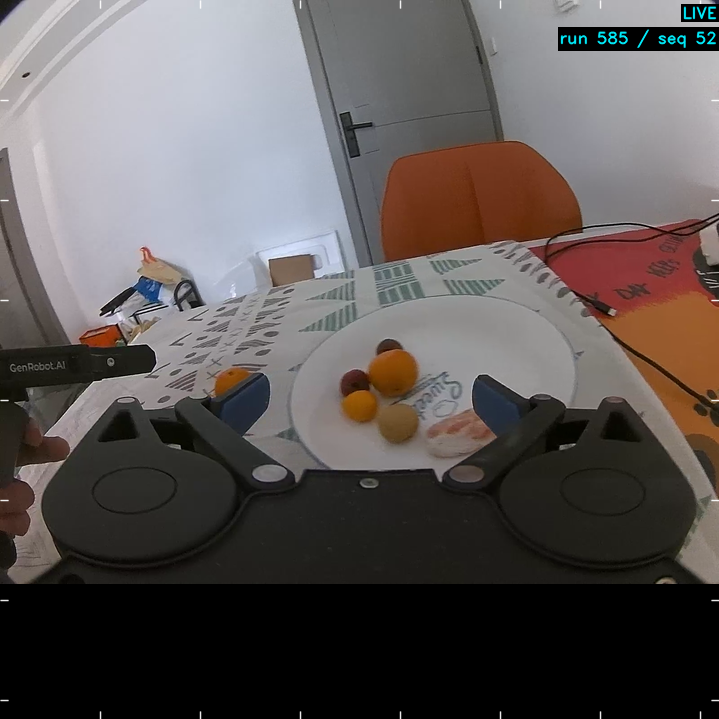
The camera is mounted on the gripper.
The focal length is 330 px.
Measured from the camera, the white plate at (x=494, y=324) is 0.278 m away.
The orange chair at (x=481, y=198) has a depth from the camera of 0.754 m.
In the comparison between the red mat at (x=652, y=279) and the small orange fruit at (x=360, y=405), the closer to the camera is the small orange fruit.
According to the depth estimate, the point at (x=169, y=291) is 1.670 m from the camera.
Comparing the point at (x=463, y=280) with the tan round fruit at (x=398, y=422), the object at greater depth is the point at (x=463, y=280).
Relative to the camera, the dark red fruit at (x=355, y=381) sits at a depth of 0.259 m.
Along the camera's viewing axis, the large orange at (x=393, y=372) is 0.249 m out.
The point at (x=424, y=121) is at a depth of 1.505 m.
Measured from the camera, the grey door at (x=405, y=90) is 1.439 m away.
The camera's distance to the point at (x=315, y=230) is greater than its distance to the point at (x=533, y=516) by 1.707 m.
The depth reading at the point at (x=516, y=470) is 0.055 m.
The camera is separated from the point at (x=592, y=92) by 0.704 m.
